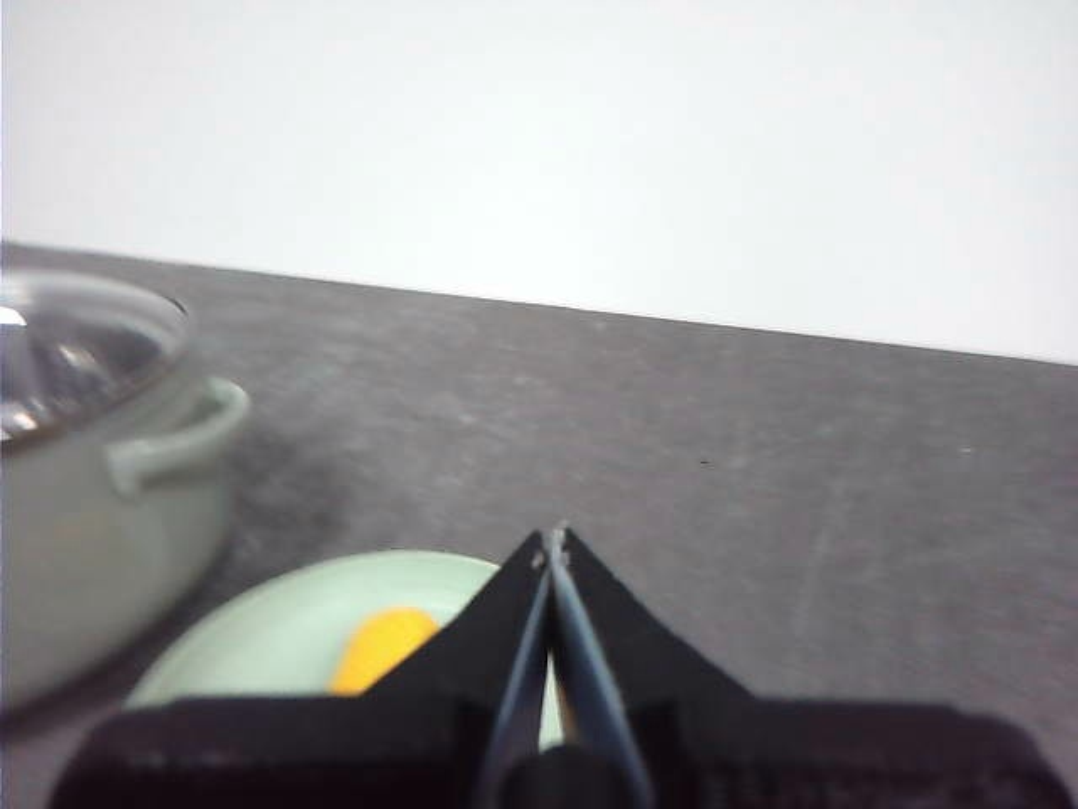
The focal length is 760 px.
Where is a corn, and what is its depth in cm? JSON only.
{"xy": [384, 648], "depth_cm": 33.0}
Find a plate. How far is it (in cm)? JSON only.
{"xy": [272, 632], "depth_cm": 37.5}
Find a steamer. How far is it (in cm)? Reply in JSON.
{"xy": [85, 508], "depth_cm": 31.2}
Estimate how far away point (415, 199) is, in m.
0.827
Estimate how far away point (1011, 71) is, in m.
0.624
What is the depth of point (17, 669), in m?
0.306
